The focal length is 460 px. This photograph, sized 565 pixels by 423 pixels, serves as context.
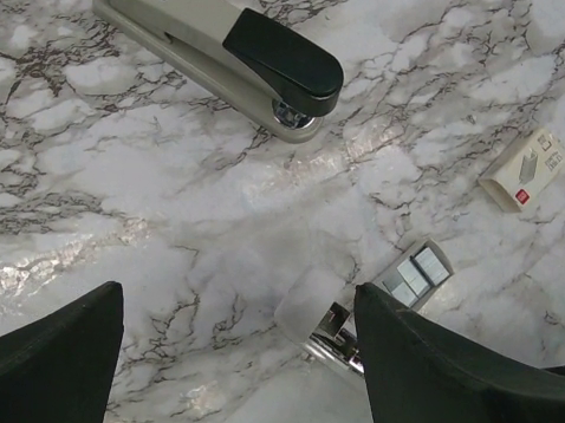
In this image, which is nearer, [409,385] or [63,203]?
[409,385]

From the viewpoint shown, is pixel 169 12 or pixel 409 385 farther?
pixel 169 12

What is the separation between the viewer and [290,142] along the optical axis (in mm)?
292

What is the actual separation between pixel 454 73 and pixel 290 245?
0.548 ft

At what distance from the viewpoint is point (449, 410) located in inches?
3.06

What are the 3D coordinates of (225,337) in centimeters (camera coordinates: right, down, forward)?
(-3.4, 7.5, 27.2)

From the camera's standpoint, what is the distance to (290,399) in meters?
0.278

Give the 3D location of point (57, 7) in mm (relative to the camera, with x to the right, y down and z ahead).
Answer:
(-131, -119, 267)

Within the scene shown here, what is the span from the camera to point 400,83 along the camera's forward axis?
31.7 cm

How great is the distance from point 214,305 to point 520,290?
0.212 metres

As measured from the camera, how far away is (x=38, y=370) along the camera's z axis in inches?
3.44

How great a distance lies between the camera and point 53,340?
0.310ft

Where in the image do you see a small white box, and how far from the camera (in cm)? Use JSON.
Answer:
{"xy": [526, 171], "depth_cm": 31.6}

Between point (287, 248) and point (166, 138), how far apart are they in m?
0.099

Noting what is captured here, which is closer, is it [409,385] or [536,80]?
[409,385]

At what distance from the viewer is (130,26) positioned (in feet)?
0.882

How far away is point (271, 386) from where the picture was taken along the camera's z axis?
276 mm

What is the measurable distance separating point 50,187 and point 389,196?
208mm
